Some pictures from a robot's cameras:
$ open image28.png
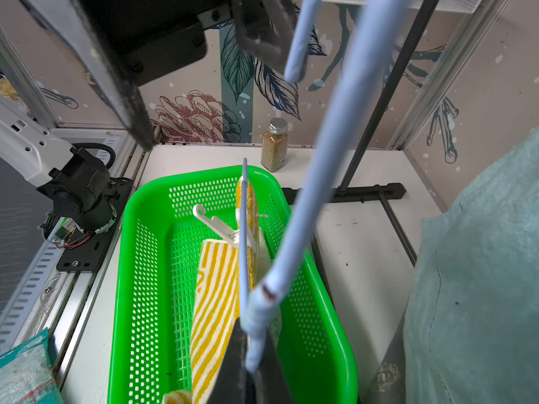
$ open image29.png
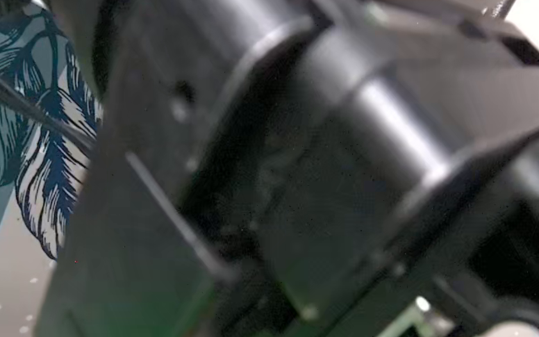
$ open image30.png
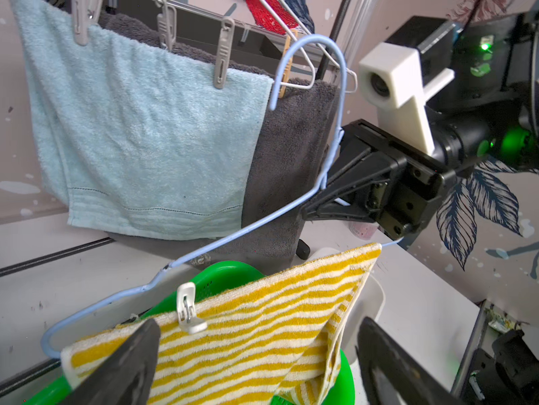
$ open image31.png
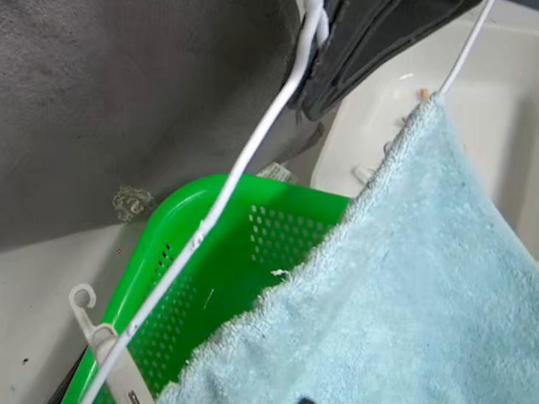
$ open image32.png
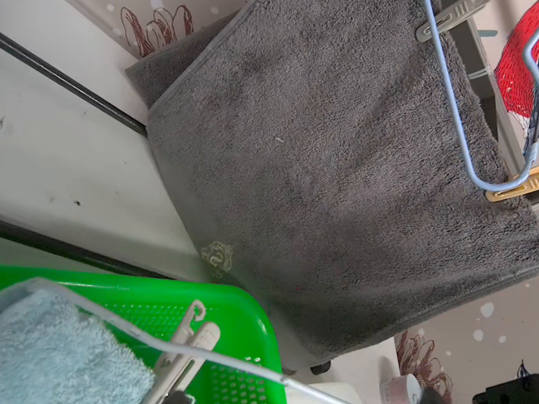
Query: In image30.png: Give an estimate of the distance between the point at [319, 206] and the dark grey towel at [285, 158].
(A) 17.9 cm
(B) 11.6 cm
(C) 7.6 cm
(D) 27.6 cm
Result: A
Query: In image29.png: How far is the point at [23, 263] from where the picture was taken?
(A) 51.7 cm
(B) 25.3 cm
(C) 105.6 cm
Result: A
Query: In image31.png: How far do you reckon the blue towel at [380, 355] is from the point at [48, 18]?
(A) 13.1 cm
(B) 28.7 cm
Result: B
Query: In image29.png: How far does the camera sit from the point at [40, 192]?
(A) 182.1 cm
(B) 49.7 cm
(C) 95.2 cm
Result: B
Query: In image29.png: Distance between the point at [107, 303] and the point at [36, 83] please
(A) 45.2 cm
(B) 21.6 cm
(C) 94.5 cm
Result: A
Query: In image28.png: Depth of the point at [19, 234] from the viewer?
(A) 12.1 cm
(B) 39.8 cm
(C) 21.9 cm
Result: B
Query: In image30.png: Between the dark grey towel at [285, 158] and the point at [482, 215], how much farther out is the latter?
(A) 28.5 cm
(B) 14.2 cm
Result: A
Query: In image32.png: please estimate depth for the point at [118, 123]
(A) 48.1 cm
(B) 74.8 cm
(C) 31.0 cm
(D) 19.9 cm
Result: A
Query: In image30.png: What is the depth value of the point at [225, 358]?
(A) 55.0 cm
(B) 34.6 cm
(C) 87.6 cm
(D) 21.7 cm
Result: D
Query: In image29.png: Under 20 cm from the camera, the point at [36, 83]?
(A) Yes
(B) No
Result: B
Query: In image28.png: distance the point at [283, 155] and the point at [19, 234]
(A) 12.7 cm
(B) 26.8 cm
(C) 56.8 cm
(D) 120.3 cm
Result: C
